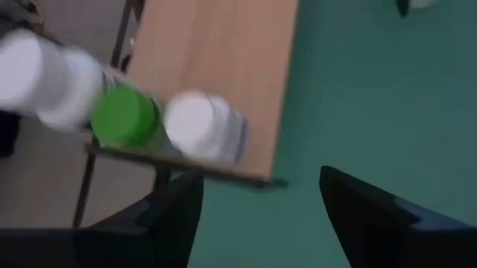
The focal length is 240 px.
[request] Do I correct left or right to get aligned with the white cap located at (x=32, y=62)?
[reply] left
